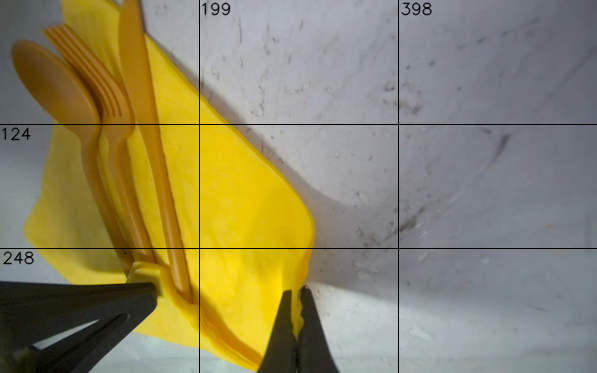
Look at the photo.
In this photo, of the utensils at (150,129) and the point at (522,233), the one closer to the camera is the point at (522,233).
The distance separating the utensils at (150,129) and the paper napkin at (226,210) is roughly 5.3 centimetres.
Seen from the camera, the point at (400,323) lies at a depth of 9.7 centimetres.
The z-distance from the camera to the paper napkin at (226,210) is 10.7 centimetres.
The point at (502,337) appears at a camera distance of 8.5 centimetres.
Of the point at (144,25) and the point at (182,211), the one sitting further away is the point at (182,211).
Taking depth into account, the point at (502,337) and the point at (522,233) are 4.5 centimetres apart.
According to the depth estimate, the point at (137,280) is 13.5 centimetres from the camera.
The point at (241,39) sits 8.3 centimetres from the camera.
